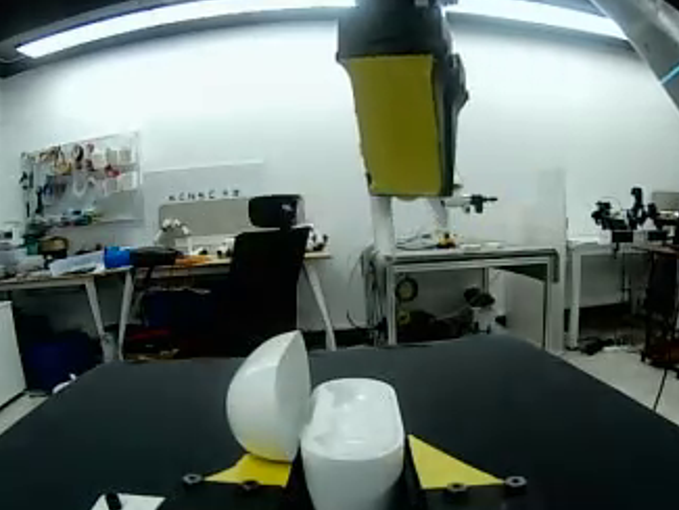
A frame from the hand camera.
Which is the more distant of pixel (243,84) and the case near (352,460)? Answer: pixel (243,84)
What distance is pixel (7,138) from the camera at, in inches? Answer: 116.1
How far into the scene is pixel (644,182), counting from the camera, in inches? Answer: 121.4
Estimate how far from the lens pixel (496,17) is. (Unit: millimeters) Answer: 3027
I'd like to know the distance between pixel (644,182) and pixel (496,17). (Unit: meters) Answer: 1.865
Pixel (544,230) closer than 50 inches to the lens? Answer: Nope
